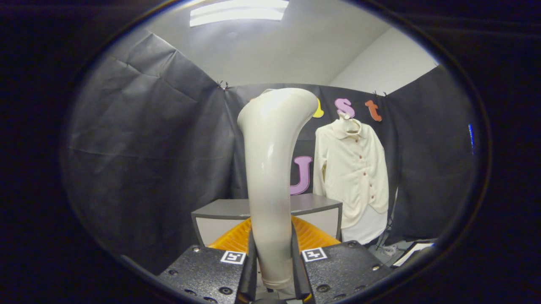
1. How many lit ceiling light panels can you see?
I can see one lit ceiling light panel.
2. is the spot at (334, 229) nearer to camera compared to the point at pixel (270, 169)
Answer yes or no.
no
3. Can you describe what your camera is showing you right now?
A smooth, curved, off-white object stands upright between my gripper's jaws, in front of a grey box-like table. Behind it are dark fabric walls with colourful letters and a pale garment hanging up. A bright ceiling light shines overhead.
4. How far does the grey box-like table at pixel (313, 206) lie from the point of view of this shot?
42.0 cm
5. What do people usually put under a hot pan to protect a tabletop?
A trivet or heatproof mat.
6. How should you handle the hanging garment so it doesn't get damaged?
Grip the fabric gently, without tugging.
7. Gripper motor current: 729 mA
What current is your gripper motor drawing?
My gripper motor is drawing 729 mA.
